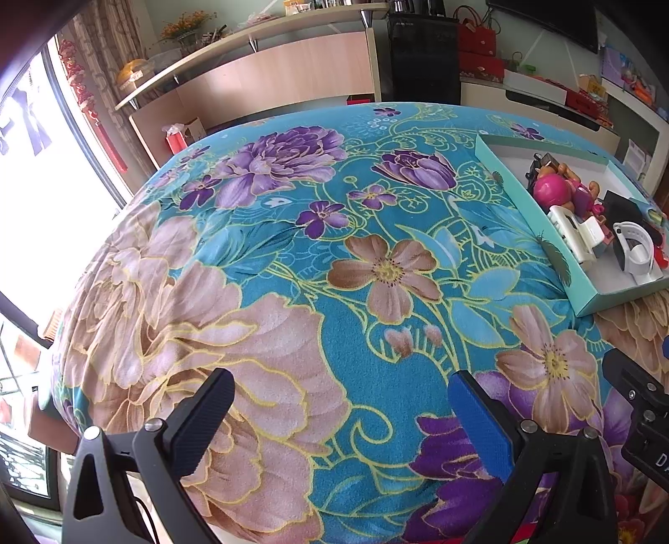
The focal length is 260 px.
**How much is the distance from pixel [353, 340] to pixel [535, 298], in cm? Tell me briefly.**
Around 13.2 cm.

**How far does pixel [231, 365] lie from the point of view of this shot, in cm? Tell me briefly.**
Its depth is about 15.2 cm.

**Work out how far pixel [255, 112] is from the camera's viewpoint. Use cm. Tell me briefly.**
Its depth is about 122.2 cm.

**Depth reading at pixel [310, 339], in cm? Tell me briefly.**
Around 15.4 cm.

